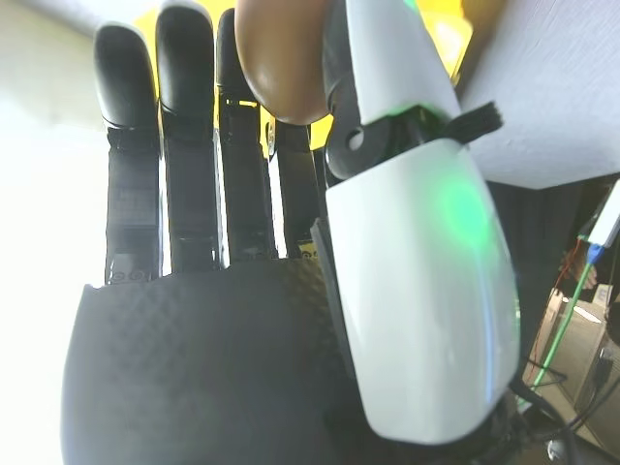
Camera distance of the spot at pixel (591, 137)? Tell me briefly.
Close to 11.7 in.
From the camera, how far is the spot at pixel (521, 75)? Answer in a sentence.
The depth is 8.3 in.
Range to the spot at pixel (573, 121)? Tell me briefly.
Maybe 10.6 in.
